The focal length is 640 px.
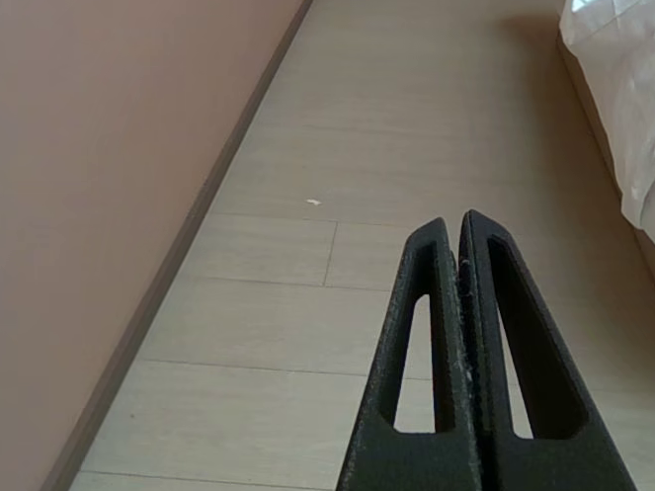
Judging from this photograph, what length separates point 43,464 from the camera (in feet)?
2.597

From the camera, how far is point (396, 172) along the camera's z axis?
56.49 inches

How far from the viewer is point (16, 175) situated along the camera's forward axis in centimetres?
70.8

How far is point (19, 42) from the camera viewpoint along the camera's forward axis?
0.699m

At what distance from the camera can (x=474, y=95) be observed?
173.6 cm

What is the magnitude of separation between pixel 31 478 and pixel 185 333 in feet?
1.107

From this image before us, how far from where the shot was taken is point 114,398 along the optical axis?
3.120 feet

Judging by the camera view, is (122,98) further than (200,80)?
No

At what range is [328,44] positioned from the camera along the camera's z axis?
6.650 ft

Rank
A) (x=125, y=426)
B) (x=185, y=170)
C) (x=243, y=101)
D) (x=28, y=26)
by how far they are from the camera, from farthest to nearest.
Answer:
(x=243, y=101) > (x=185, y=170) > (x=125, y=426) > (x=28, y=26)

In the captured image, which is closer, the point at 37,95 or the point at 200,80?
the point at 37,95

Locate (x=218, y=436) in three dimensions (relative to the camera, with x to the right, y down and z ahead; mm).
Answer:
(-148, 264, 898)

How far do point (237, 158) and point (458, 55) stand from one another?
864mm

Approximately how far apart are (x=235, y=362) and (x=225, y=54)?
0.694 metres

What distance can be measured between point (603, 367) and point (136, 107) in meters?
0.814

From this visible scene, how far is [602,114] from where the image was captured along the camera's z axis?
87.2cm

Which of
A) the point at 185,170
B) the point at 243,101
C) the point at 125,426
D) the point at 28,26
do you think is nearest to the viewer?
the point at 28,26

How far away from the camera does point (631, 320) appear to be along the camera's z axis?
1.042 meters

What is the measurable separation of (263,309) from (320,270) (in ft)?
0.457

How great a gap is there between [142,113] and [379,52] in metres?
1.129

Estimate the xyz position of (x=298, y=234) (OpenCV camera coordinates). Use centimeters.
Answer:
(-5.2, -2.0, 125.5)

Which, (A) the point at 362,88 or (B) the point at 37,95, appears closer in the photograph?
(B) the point at 37,95

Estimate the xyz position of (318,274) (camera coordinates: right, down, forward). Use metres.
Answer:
(-0.013, 0.052, 1.163)
